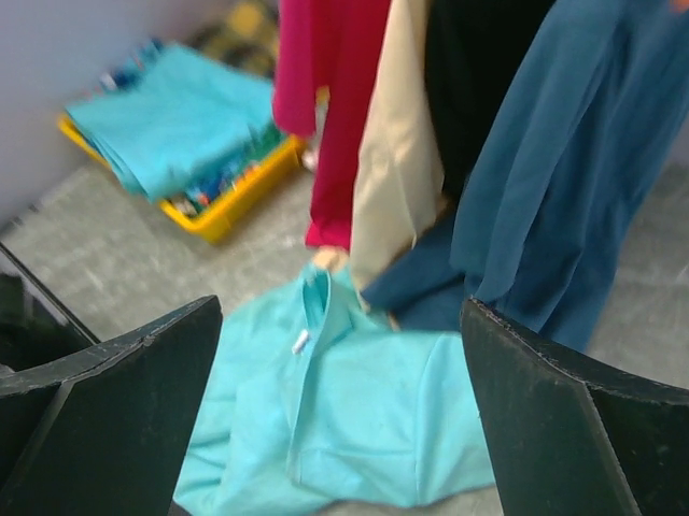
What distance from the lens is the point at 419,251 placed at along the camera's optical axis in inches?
17.94

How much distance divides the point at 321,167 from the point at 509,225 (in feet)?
0.89

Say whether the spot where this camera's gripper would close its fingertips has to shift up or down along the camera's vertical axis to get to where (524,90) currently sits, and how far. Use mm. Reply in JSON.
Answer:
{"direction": "up", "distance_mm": 122}

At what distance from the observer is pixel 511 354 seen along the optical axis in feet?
0.33

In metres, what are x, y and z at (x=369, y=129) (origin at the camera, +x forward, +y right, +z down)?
(0.349, 0.014, -0.104)

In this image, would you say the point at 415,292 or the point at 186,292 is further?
the point at 186,292

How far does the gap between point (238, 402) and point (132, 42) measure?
659 mm

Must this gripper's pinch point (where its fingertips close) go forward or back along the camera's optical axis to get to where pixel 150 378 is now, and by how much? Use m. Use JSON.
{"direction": "back", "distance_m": 0.049}

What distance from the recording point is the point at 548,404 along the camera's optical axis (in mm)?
82

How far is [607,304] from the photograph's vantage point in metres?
0.53

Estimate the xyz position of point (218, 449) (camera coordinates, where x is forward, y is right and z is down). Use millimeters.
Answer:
(455, -146, 210)

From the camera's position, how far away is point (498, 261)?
31.7 centimetres

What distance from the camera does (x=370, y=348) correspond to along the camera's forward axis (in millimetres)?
445

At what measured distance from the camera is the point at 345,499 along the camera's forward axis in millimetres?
418

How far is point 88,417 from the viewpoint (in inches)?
3.07

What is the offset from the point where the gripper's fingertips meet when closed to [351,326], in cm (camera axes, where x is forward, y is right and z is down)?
(34.3, 0.4, 6.3)

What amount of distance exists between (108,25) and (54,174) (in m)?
0.27

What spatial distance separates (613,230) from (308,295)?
1.174 ft

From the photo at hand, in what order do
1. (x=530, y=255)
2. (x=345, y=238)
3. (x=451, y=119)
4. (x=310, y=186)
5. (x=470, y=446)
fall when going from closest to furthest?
(x=451, y=119) < (x=470, y=446) < (x=530, y=255) < (x=345, y=238) < (x=310, y=186)

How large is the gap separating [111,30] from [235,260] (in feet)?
1.51

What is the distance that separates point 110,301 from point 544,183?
0.57 meters

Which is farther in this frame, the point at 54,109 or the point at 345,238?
the point at 54,109

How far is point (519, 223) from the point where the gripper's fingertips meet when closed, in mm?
191

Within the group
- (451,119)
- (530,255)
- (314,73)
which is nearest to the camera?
(451,119)

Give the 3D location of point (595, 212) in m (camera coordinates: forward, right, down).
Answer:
(0.463, 0.268, -0.048)

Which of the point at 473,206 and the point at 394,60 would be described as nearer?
the point at 394,60

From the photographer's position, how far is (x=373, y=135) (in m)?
0.35
